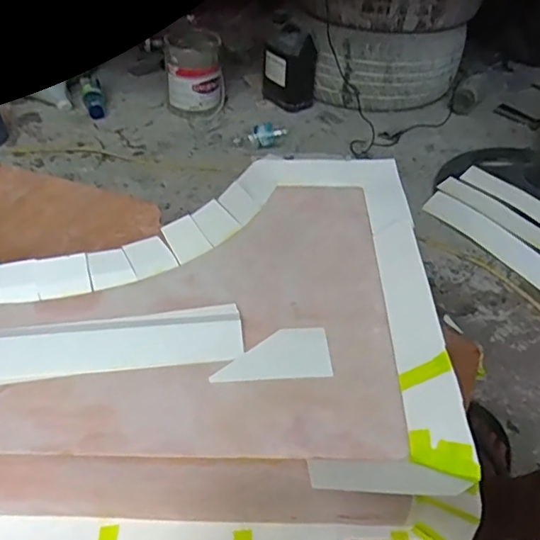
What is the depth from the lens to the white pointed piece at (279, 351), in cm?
51.6
